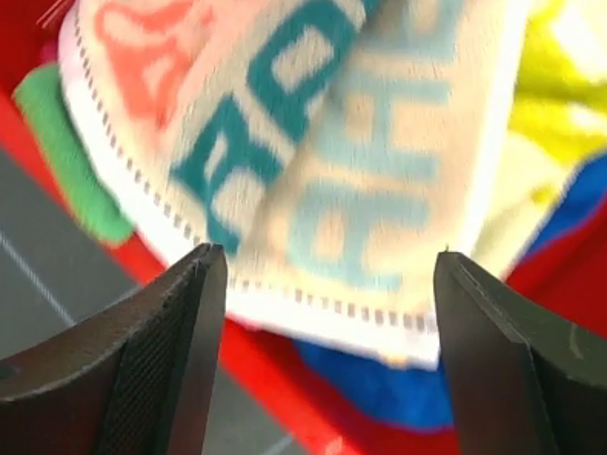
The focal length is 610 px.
Query: Relative to my fingertips, how far to the side is the green towel near 39,99?
A: right by 9.7 centimeters B: left by 9.7 centimeters
Result: B: left by 9.7 centimeters
Query: What's the approach distance from the fingertips to the green towel near 39,99?
A: 4.8 centimeters B: 3.2 centimeters C: 10.7 centimeters D: 7.1 centimeters
Result: D: 7.1 centimeters
